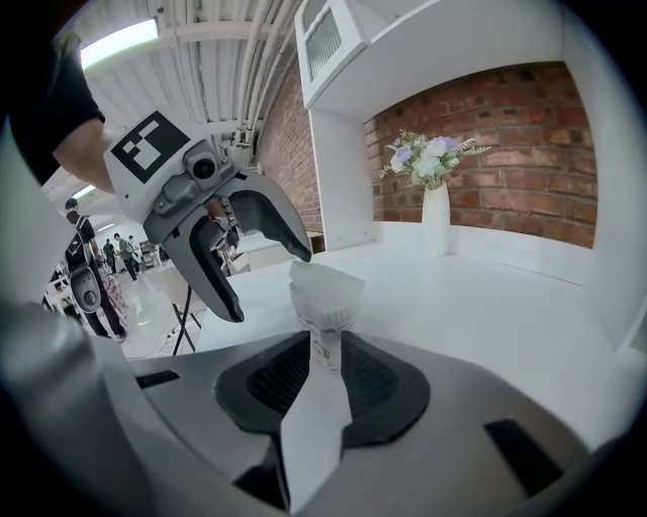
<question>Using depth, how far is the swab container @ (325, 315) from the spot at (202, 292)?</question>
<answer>About 9.5 centimetres.</answer>
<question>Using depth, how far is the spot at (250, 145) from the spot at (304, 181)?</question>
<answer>About 250.6 centimetres.</answer>
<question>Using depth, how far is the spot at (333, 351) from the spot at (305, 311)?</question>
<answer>About 4.2 centimetres.</answer>
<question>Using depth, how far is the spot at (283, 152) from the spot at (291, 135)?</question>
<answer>About 31.0 centimetres.</answer>
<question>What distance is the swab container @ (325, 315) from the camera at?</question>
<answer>Close to 10.0 centimetres.</answer>
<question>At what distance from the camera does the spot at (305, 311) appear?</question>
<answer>About 12.5 centimetres from the camera.</answer>
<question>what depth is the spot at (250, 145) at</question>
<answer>255.8 centimetres.</answer>
